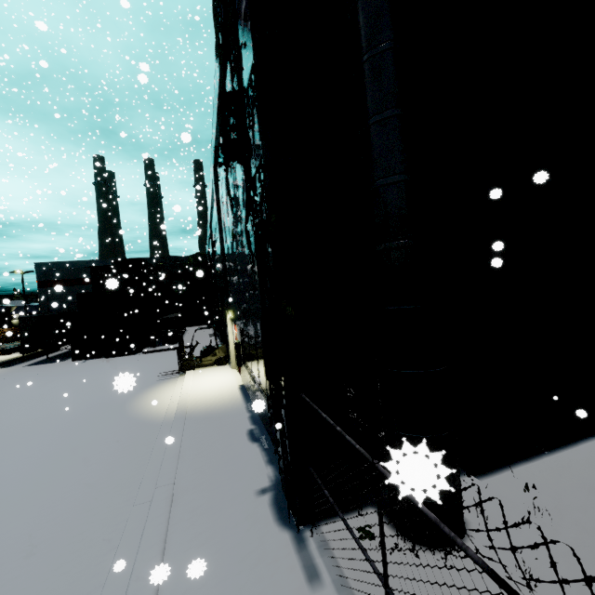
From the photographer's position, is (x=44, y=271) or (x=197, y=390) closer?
(x=197, y=390)

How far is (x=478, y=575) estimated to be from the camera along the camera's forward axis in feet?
11.2

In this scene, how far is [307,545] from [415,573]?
137 cm

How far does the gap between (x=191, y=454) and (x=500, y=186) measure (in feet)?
28.8

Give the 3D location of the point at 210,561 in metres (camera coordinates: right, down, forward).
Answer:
(-1.15, 3.49, 3.93)

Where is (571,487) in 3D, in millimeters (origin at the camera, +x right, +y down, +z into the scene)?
(4483, 3113, 4871)

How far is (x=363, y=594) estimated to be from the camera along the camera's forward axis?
3.32 metres

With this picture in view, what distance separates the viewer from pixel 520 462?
5.64 metres

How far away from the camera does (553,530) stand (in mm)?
3920

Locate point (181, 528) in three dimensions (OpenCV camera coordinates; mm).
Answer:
(-1775, 3543, 4562)

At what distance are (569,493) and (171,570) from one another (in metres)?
6.06

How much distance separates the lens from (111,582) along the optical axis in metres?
3.97

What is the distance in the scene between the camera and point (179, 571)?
151 inches

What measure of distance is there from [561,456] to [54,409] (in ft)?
52.9

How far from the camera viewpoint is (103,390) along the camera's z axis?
14242 millimetres

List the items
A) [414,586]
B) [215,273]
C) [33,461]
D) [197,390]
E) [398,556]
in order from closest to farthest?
1. [414,586]
2. [398,556]
3. [33,461]
4. [197,390]
5. [215,273]

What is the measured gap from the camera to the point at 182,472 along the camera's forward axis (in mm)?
6086

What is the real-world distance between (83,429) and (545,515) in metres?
11.8

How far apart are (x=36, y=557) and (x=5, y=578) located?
37cm

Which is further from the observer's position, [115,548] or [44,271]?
[44,271]

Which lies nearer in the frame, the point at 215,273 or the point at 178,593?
the point at 178,593

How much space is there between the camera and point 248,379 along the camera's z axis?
10.3 meters

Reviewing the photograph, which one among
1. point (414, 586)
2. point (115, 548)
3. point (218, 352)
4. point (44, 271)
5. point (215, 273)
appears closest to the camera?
point (414, 586)
